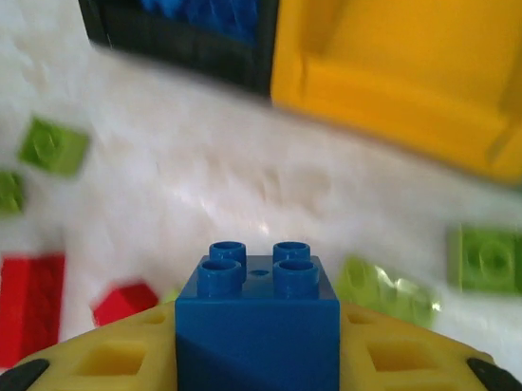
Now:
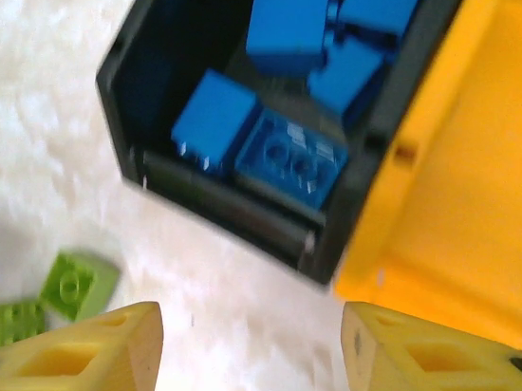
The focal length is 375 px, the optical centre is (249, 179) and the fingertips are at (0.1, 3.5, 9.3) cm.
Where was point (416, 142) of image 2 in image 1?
out of view
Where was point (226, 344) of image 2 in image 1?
[188, 180]
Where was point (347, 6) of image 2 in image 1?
out of view
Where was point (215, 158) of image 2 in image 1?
[172, 0]
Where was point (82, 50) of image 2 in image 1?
out of view
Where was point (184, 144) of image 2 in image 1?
out of view
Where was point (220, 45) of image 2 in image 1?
out of view
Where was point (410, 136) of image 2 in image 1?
out of view
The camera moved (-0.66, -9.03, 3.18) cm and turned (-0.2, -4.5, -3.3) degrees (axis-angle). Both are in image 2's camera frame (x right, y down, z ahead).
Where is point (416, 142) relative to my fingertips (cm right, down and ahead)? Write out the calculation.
Match in image 1: out of view, so can't triangulate
Depth by eye: about 11.3 cm
Right of the camera = (x - centre x) * depth / focal length = (416 - 249) * 11.3 / 375 = 5.0 cm
Down from the camera = (y - centre y) * depth / focal length = (142 - 179) * 11.3 / 375 = -1.1 cm
Offset = (right, down, depth) - fingertips = (5.0, -1.1, 11.3) - (0.1, 3.5, 9.3) = (4.9, -4.6, 2.0) cm
Between the fingers? no
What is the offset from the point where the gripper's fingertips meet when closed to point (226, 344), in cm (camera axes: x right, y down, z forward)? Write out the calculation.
Match in image 1: (188, 180)
Lens distortion: small
With the camera's turn undone = (188, 180) rotated by (0.2, 4.5, 3.3) degrees = (218, 176)
Parallax in y = 176 - 344 = -168 px
Pixels from centre = 176 - 179 = -3 px
Depth = (focal length * move down - pixels from centre * move ahead) / parallax = (375 * (-9.03) - (-3) * 3.18) / (-168) = (-3386.25 - (-9.54)) / (-168) = -3376.71 / (-168) = 20.1 cm
Right of the camera = (x - centre x) * depth / focal length = (226 - 249) * 20.1 / 375 = -1.2 cm
Down from the camera = (y - centre y) * depth / focal length = (344 - 179) * 20.1 / 375 = 8.8 cm
Offset = (right, down, depth) - fingertips = (-1.2, 8.8, 20.1) - (0.1, 3.5, 9.3) = (-1.3, 5.3, 10.8) cm
Between the fingers? no
